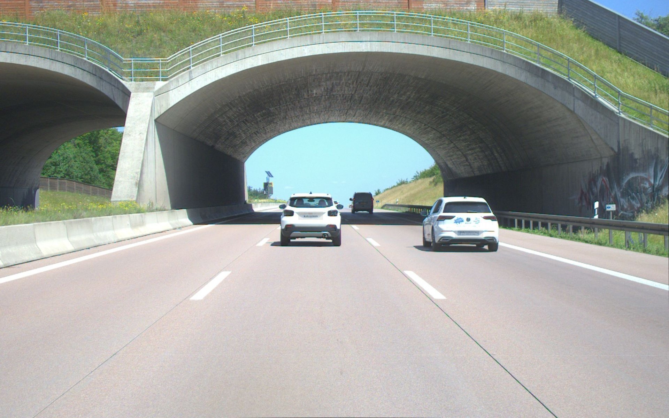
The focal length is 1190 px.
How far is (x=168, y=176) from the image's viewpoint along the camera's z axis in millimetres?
53866

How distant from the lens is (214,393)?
909 centimetres

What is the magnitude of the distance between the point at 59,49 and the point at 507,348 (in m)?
48.9

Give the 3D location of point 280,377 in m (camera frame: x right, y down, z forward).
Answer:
(-0.43, 1.43, 9.99)

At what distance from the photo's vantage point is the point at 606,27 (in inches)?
2386

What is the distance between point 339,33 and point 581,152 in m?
13.3

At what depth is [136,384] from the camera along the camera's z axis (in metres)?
9.56

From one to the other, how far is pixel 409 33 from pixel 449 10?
4307mm

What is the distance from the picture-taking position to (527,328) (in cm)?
1379

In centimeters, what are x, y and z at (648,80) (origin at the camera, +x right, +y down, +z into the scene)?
(1442, -563, 5447)

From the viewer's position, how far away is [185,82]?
54635 millimetres

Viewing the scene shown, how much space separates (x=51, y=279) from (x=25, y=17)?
43312mm

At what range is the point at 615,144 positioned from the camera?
52071 mm

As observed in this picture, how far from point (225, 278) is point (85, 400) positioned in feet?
40.4

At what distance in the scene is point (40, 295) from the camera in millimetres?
17705

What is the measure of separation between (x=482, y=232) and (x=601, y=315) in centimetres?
1428

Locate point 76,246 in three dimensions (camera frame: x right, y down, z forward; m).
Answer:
(-6.45, 1.05, 30.14)

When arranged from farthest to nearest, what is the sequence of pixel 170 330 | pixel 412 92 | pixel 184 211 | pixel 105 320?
pixel 412 92
pixel 184 211
pixel 105 320
pixel 170 330

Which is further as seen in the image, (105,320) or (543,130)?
(543,130)

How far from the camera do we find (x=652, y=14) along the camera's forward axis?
6192 cm

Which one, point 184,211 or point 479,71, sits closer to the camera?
point 184,211

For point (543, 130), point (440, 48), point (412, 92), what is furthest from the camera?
point (412, 92)

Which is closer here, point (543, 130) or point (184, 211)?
point (184, 211)
